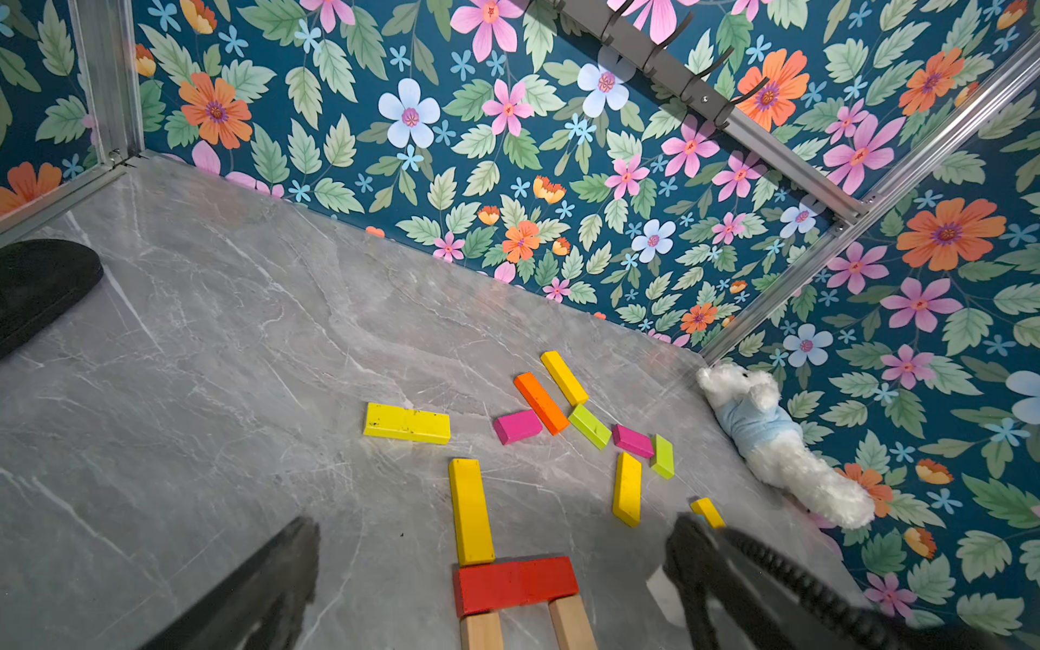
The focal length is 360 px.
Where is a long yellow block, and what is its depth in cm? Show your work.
Pixel: (398, 423)
Endpoints: (366, 419), (449, 429)
Size in the image = √((449 − 366)² + (429 − 419)²) = 84 px
Actual size ≈ 8.5 cm
Distance from the camera = focal length × actual size ÷ size in the image = 360 × 8.5 ÷ 84 = 36.4 cm
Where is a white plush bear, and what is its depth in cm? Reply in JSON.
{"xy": [742, 391], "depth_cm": 64.3}
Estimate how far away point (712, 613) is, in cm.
8.6
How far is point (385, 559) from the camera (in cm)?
29.8
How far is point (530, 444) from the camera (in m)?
0.451
